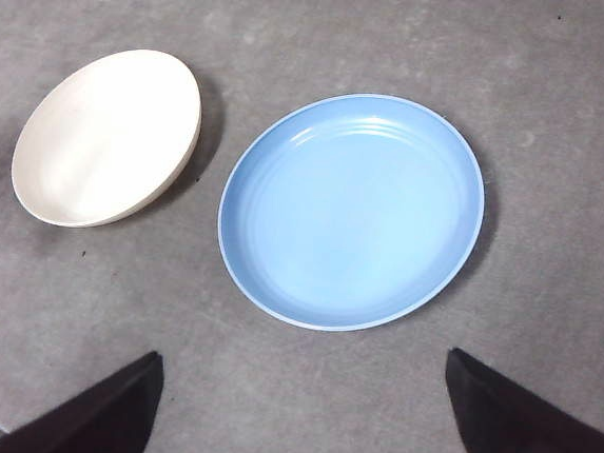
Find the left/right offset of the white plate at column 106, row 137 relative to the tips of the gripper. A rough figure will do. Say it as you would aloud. One hundred ninety-eight millimetres to the left.
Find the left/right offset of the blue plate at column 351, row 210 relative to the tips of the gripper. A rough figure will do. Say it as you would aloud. Thirty-seven millimetres to the right.
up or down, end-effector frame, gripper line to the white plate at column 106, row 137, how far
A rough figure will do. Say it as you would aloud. Six millimetres up.
